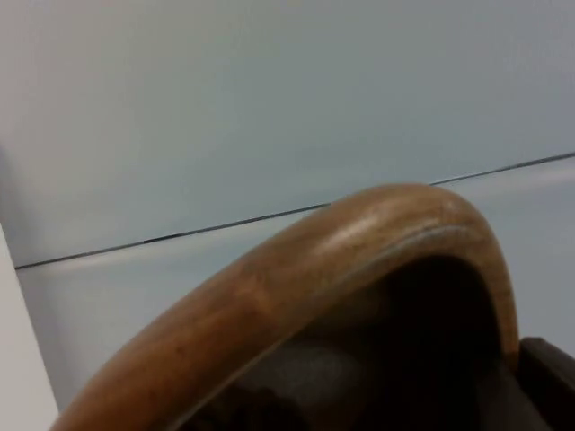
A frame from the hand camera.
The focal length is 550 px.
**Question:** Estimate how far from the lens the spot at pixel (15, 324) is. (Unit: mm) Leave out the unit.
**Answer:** 528

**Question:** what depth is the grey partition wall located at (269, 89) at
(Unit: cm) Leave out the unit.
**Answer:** 48

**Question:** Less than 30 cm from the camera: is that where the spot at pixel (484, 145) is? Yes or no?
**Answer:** No

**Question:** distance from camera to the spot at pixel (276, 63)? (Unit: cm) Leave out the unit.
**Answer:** 48

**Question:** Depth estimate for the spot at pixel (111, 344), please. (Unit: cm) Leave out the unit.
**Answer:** 57

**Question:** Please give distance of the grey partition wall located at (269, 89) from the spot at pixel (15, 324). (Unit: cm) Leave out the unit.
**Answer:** 33

